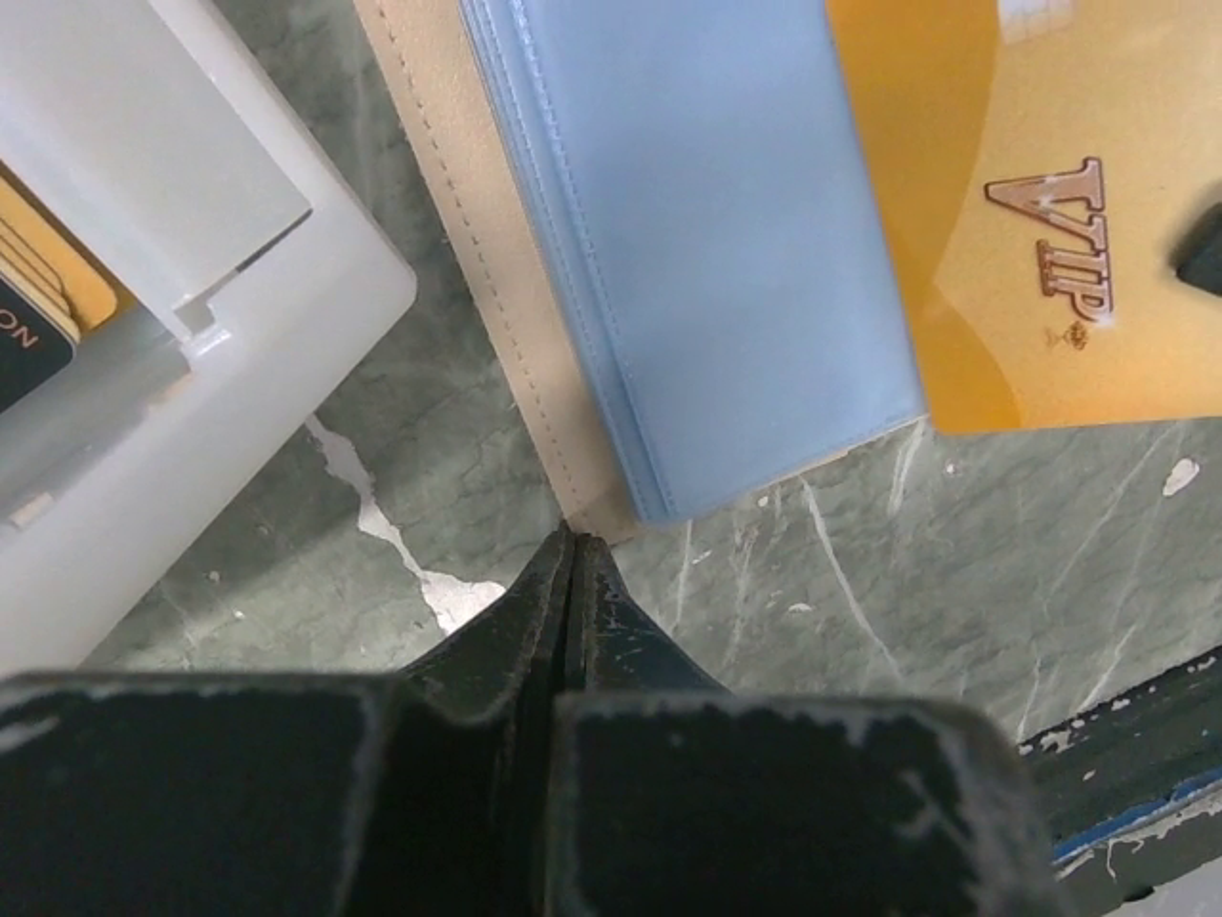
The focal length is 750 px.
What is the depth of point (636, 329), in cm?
12.2
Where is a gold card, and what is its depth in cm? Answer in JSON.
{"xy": [1041, 134], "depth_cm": 11.0}
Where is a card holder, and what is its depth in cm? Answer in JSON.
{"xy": [680, 142], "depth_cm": 11.1}
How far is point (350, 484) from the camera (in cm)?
13.6
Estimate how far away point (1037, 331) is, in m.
0.13
